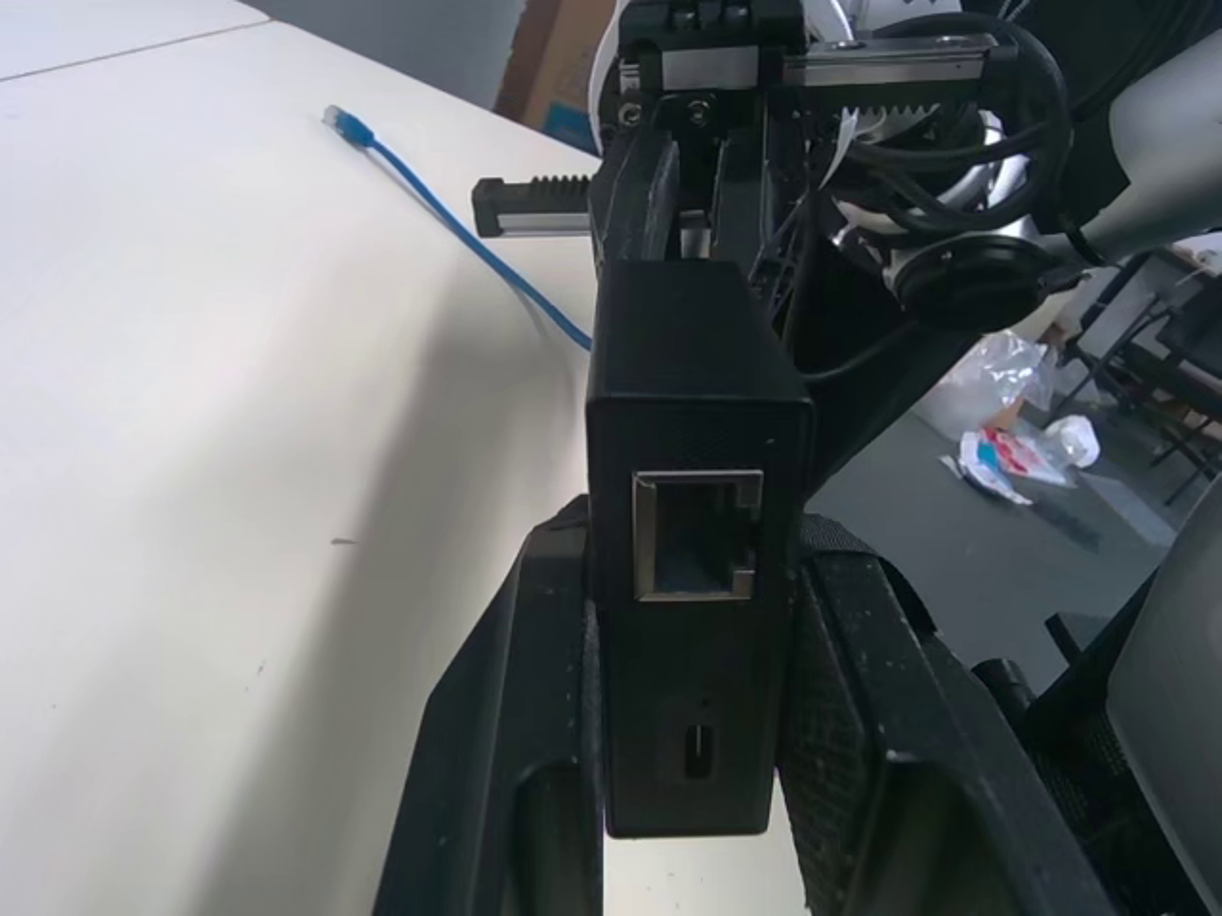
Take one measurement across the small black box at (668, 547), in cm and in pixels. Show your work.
Actual size ≈ 1.9 cm
Edge pixels: (592, 547), (793, 547)
Size in the image = 793 - 592 = 201 px
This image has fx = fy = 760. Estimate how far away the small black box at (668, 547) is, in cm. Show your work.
Distance = focal length * actual size / size in the image = 760 * 1.9 / 201 = 7.2 cm
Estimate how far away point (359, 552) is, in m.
0.205
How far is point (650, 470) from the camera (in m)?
0.069
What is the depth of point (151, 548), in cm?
18.2
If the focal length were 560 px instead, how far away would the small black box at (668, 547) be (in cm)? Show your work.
Distance = focal length * actual size / size in the image = 560 * 1.9 / 201 = 5.3 cm
